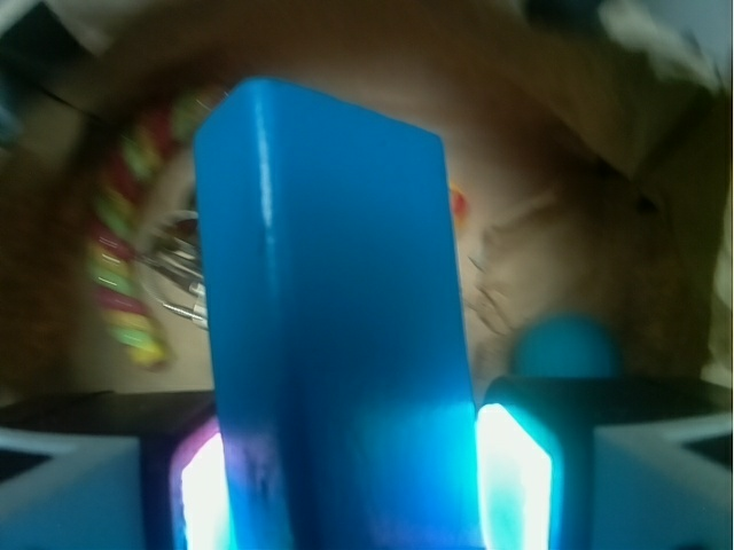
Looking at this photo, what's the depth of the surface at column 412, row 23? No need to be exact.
131 mm

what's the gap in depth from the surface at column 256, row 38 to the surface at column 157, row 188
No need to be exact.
36 mm

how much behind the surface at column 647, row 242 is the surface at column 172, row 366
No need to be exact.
36 mm

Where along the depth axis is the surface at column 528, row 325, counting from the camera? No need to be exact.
165 mm

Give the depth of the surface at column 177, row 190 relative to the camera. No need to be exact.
177 mm

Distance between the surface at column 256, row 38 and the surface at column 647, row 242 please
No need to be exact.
173 mm

